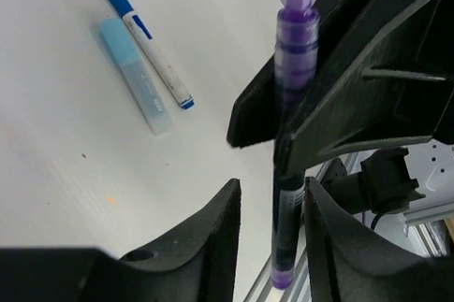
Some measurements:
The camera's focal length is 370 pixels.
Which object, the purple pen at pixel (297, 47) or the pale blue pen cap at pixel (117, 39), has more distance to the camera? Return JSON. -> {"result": "pale blue pen cap"}
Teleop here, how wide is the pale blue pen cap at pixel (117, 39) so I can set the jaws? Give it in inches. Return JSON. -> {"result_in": 0.8}
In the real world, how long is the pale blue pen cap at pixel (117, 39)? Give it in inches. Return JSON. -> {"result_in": 4.7}
